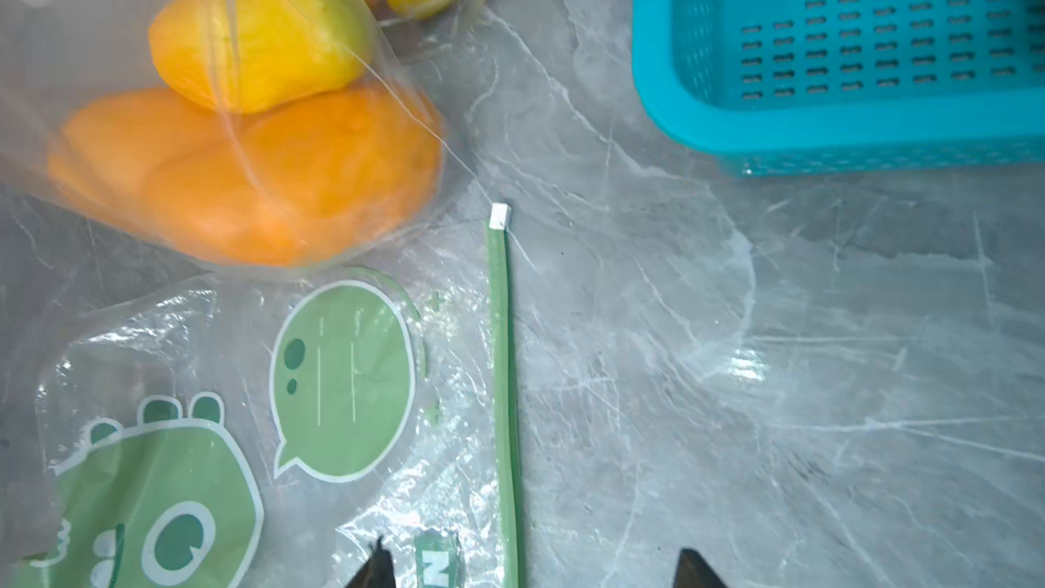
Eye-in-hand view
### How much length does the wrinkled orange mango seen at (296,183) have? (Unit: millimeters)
I'd guess 207mm.

